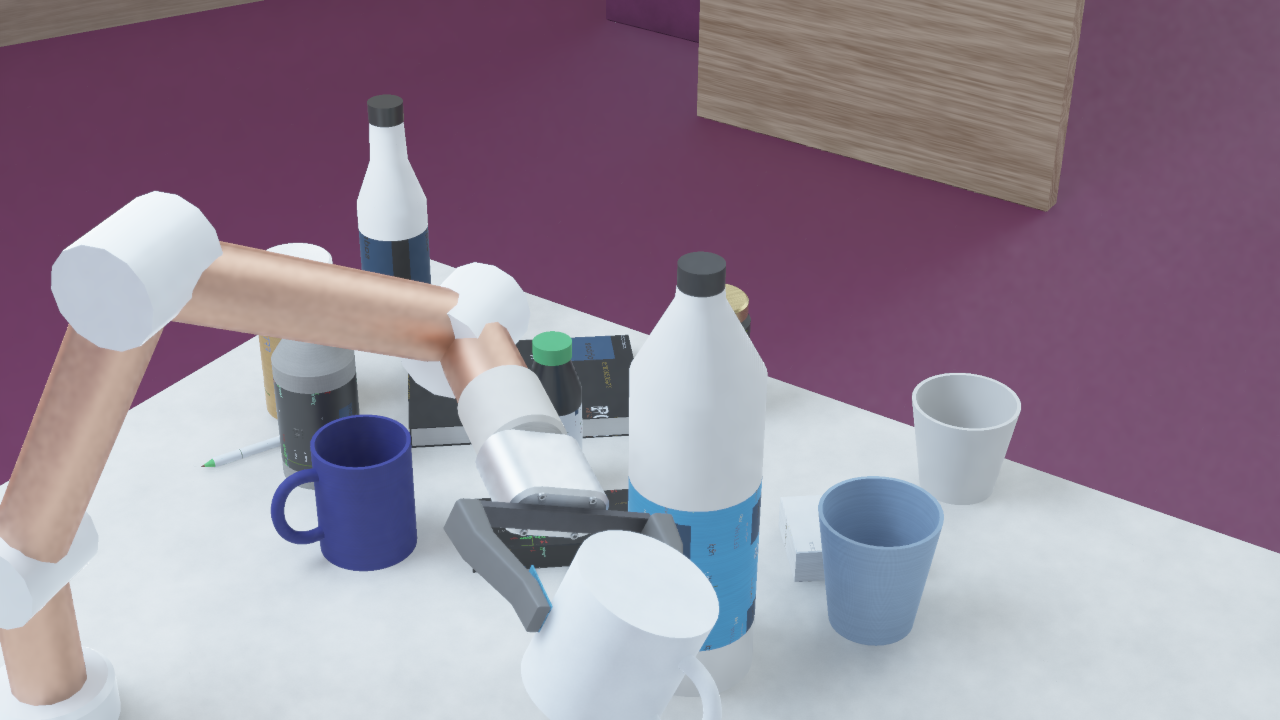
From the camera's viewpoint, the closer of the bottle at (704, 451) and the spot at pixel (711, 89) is the bottle at (704, 451).
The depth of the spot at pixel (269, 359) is 1.50 metres.
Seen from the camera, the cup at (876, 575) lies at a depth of 1.25 metres.
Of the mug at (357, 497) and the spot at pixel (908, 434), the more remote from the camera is the spot at pixel (908, 434).
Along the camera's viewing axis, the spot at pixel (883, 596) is 1.26 metres out.
